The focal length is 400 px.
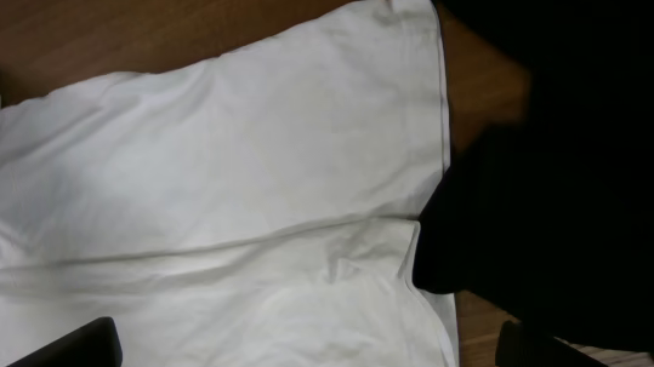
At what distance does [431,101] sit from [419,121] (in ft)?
0.06

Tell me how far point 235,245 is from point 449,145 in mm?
198

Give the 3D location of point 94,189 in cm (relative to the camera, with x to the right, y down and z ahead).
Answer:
(-22.2, 0.6, 36.7)

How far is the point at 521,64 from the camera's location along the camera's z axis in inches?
11.92

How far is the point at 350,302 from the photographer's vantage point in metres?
0.33

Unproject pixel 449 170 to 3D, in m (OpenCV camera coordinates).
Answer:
(0.093, -0.010, 0.301)

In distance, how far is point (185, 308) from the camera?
1.161 ft

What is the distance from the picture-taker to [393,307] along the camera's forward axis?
1.060 feet

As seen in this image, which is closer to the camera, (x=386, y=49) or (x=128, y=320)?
(x=386, y=49)

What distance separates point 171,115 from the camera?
0.35 metres

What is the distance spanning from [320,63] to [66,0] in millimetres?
256

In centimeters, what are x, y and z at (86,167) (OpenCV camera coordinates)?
(-22.9, -1.5, 36.8)

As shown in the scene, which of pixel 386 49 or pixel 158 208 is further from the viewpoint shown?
pixel 158 208

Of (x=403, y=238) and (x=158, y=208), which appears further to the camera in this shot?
(x=158, y=208)

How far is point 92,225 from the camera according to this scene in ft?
1.21

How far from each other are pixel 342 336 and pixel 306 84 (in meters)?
0.21

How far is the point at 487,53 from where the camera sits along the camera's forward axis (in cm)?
30.8

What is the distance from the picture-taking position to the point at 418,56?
0.32 m

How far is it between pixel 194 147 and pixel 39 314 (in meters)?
0.24

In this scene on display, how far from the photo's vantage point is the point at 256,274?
0.34m

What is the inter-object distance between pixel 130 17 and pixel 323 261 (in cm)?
28.2
